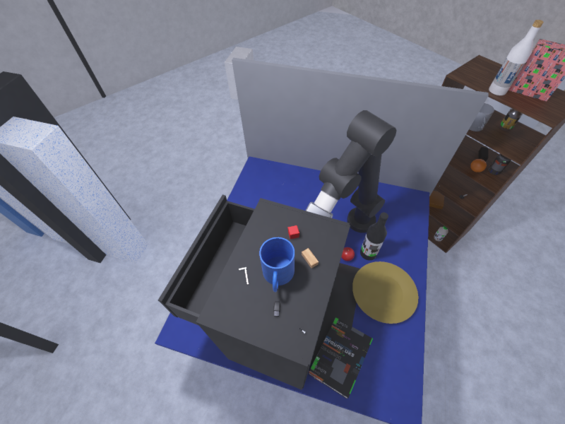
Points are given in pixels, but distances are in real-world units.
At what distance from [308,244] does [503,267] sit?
6.358ft

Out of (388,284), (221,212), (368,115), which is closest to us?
(368,115)

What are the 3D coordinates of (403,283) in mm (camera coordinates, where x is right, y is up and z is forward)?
(517, -306, 1318)

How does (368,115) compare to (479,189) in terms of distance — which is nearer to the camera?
(368,115)

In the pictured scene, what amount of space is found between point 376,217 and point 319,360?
73.3 cm

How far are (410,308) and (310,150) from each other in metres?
0.887

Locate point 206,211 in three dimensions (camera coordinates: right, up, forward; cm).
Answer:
(-60.9, 0.3, 247.8)

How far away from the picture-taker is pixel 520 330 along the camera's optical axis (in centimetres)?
189.7

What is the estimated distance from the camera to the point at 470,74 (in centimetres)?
153.7

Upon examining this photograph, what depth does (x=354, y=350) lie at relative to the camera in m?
1.148

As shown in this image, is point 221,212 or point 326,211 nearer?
point 221,212

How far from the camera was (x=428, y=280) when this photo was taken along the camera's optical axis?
6.876 ft

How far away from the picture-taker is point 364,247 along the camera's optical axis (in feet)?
4.411

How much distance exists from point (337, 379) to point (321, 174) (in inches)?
28.73

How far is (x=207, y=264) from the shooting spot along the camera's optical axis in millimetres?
1026

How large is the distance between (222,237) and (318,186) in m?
0.740

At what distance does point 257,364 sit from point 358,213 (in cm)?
77.9

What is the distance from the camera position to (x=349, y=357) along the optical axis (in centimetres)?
113.4

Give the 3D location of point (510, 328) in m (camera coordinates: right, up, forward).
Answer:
(1.405, -0.717, 1.906)

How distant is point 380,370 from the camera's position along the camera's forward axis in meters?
1.138

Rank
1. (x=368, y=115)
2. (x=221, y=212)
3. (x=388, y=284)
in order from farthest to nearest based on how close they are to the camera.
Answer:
(x=388, y=284), (x=221, y=212), (x=368, y=115)

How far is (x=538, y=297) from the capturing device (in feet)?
6.596

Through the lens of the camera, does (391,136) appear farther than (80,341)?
No
